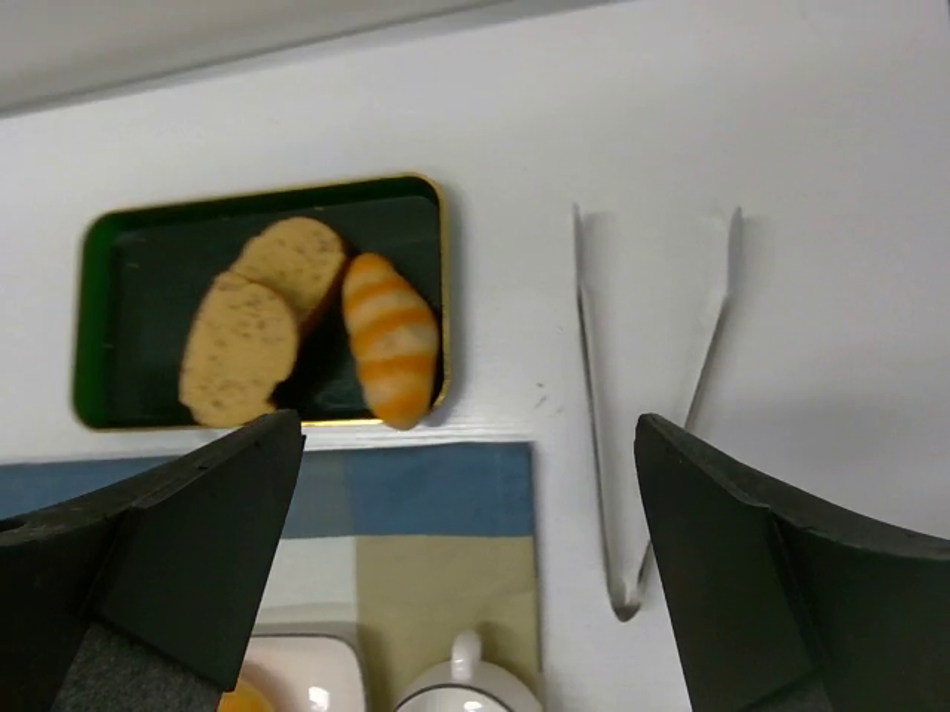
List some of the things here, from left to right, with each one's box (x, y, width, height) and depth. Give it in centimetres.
- green tray: [73, 175, 375, 254], 48.2 cm
- bread slice: [180, 271, 120, 156], 40.8 cm
- bread slice: [232, 217, 115, 115], 43.2 cm
- white plate: [240, 635, 127, 77], 40.3 cm
- striped bread roll: [343, 254, 96, 176], 39.0 cm
- metal tongs: [573, 205, 171, 417], 38.3 cm

